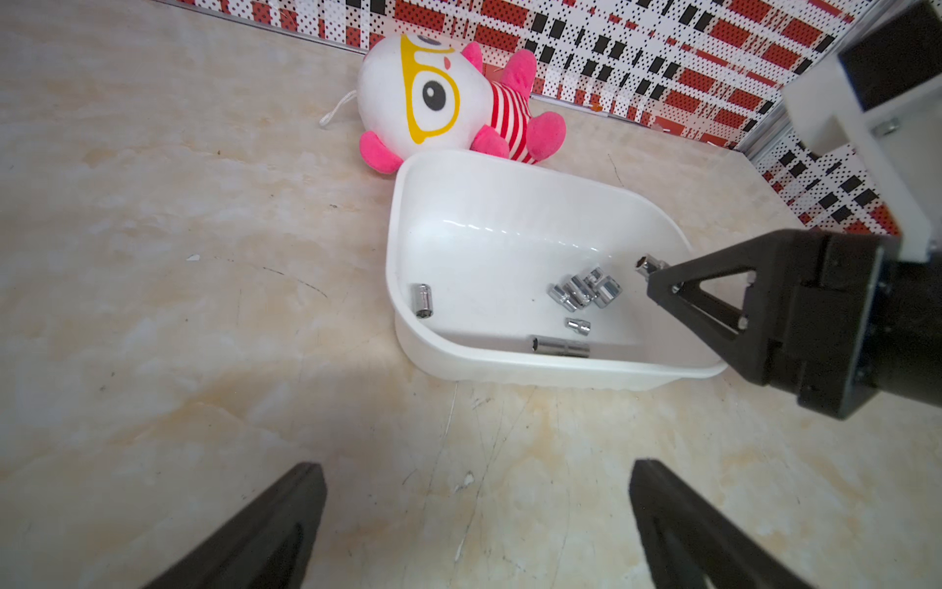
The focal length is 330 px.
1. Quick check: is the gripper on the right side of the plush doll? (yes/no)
yes
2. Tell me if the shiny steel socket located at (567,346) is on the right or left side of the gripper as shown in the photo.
right
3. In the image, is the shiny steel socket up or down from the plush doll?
down
